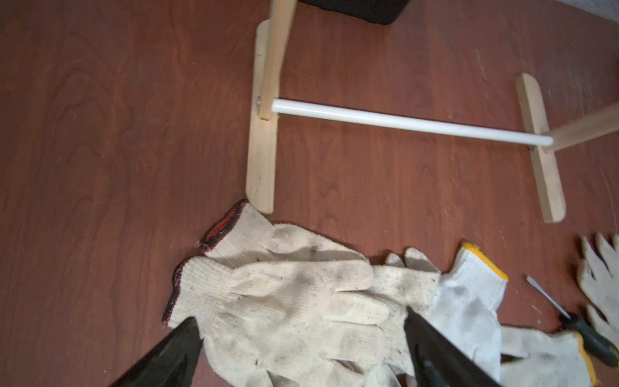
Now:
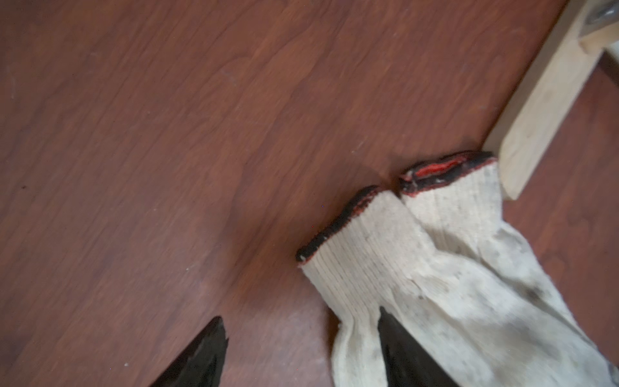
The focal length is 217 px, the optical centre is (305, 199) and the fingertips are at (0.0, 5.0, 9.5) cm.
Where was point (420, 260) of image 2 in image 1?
[226, 280]
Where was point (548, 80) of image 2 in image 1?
[254, 146]
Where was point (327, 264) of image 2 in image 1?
[182, 314]
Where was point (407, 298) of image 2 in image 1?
[230, 304]
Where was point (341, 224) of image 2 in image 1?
[175, 291]
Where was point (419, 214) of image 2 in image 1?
[223, 253]
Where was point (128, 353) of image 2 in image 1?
out of view
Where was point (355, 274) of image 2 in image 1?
[200, 310]
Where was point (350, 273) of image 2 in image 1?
[198, 311]
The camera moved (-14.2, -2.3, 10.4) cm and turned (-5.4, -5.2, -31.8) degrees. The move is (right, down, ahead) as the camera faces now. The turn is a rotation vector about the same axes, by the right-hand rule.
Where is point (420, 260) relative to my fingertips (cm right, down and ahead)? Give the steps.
Same point in image 1: (226, 280)
Lens distortion: small
Without the rotation = (226, 280) rotated by (5.4, 5.2, 31.8) degrees = (225, 211)
Shift in x = 225 − 420 = -195 px
Pixels from centre = 225 − 305 = -80 px
Depth = (focal length × move right − pixels from centre × move ahead) ÷ shift = (217 × (-14.2) − (-80) × 10.4) ÷ (-195) = (-3081.4 − (-832)) ÷ (-195) = -2249.4 ÷ (-195) = 11.5 cm
Right of the camera ≈ 6.1 cm
Down from the camera ≈ 3.0 cm
From the fingertips = (right, down, depth) − fingertips = (6.1, 3.0, 11.5) − (0.0, 5.0, 9.5) = (6.1, -2.0, 2.0) cm
Between the fingers? no
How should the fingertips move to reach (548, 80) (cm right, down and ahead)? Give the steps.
Same point in image 1: (254, 146)
Lens distortion: small
Without the rotation = (254, 146) rotated by (5.4, 5.2, 31.8) degrees = (314, 111)
Shift in x = 314 − 548 = -234 px
Pixels from centre = 314 − 305 = 9 px
Depth = (focal length × move right − pixels from centre × move ahead) ÷ shift = (217 × (-14.2) − 9 × 10.4) ÷ (-234) = (-3081.4 − 93.6) ÷ (-234) = -3175 ÷ (-234) = 13.6 cm
Right of the camera ≈ 15.2 cm
Down from the camera ≈ -7.1 cm
From the fingertips = (right, down, depth) − fingertips = (15.2, -7.1, 13.6) − (0.0, 5.0, 9.5) = (15.2, -12.1, 4.1) cm
Between the fingers? no
